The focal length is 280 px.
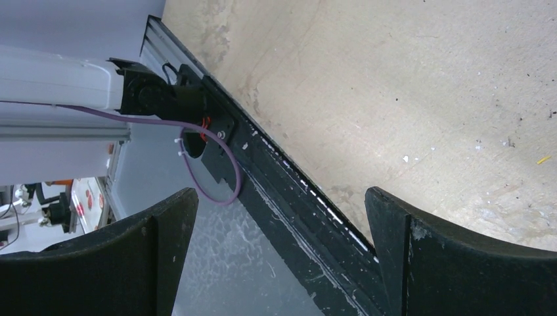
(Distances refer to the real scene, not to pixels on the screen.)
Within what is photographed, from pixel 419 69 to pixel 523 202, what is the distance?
0.141 meters

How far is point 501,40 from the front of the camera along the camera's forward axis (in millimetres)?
223

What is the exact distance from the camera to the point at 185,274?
590 mm

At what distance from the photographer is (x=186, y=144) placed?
1.783ft

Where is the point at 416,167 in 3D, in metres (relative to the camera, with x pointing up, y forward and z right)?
(-0.006, 0.274, 0.129)

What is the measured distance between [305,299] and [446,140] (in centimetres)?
26.0

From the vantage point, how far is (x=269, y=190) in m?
0.409

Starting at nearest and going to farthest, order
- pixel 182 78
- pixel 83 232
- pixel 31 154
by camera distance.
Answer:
pixel 182 78
pixel 31 154
pixel 83 232

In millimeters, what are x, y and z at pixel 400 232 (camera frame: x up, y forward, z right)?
(-26, 105, 43)

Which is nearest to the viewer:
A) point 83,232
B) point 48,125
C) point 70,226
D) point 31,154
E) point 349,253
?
point 349,253

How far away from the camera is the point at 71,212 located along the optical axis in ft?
4.461

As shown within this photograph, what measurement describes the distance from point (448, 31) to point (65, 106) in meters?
0.434

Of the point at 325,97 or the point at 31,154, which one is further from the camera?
the point at 31,154

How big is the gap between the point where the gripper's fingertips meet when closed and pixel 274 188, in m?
0.256

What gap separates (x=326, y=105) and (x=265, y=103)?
10.4 centimetres

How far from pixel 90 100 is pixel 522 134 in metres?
0.458

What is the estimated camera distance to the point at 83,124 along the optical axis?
2.211 ft

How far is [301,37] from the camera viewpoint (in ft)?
1.171

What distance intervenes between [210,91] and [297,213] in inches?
10.26

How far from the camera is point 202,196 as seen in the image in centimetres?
52.3

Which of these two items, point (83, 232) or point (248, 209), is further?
point (83, 232)

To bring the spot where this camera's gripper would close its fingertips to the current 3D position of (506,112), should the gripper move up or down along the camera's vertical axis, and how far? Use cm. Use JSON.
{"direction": "up", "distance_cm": 5.5}

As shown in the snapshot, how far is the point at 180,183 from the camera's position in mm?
578

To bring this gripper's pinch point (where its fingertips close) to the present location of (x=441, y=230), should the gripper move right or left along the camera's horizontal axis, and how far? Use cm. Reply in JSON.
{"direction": "right", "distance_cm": 5.1}

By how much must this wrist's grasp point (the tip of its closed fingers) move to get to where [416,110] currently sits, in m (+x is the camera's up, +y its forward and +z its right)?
(0.065, 0.121, 0.129)

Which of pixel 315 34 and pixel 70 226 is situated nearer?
pixel 315 34

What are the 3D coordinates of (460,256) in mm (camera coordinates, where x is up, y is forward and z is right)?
(-23, 70, 44)
